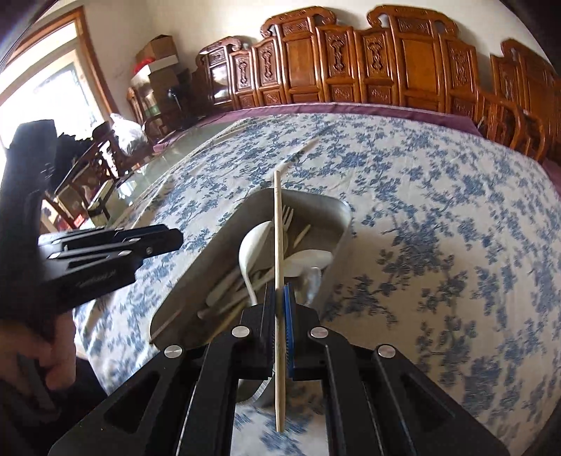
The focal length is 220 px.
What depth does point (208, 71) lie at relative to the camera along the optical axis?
1.323 m

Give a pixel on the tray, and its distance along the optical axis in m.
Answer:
[207,253], 0.210 m

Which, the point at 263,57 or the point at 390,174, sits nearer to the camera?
the point at 390,174

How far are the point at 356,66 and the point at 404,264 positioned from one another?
120.1cm

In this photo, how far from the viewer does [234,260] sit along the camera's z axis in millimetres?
247

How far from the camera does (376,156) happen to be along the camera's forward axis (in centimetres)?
34.9

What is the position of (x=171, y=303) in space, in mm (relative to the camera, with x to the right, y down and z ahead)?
(-102, 63, 180)

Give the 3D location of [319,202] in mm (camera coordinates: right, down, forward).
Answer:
(43, -37, 227)

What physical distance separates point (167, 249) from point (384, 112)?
1.046 meters

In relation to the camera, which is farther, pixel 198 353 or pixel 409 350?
pixel 409 350

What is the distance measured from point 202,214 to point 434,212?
35.6 cm

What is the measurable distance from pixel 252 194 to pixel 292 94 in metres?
1.255

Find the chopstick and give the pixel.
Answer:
(278, 245)

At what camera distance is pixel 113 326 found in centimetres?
22.6

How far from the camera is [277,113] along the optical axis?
1060 millimetres

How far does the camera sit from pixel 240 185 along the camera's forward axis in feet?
1.241

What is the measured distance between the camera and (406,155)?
33.7 centimetres

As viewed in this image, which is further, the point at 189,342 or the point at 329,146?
the point at 329,146

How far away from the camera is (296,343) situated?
76 mm
